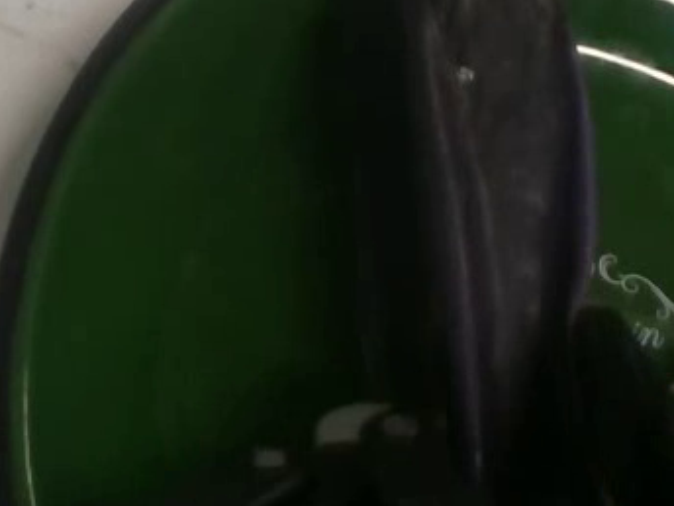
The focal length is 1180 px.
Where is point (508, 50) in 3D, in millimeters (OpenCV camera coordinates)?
(29, -34, 199)

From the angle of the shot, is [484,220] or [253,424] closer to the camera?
[484,220]

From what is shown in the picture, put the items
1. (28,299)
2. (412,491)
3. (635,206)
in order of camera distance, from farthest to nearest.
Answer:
(635,206) → (28,299) → (412,491)

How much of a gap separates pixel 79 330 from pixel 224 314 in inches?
1.32

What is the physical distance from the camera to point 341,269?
0.228 meters

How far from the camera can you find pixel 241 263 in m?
0.222

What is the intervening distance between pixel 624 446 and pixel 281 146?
0.101 meters

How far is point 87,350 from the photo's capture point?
0.636 ft

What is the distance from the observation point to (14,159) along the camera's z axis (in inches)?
8.97

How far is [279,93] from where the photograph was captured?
0.749 feet

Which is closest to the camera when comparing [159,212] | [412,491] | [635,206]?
[412,491]

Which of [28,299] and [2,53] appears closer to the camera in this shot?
[28,299]

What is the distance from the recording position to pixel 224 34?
0.706 feet

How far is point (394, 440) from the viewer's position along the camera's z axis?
0.435 feet

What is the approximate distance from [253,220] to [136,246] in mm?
27

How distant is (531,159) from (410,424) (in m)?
0.068

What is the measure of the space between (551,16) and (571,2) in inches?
2.06

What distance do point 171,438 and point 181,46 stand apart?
6.9 cm

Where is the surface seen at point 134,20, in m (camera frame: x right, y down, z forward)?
(-0.036, -0.041, 0.206)

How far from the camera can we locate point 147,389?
0.674ft

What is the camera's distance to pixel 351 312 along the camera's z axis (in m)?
0.227

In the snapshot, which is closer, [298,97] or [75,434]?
[75,434]

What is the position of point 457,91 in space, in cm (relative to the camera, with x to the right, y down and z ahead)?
(2.0, -2.6, 19.1)
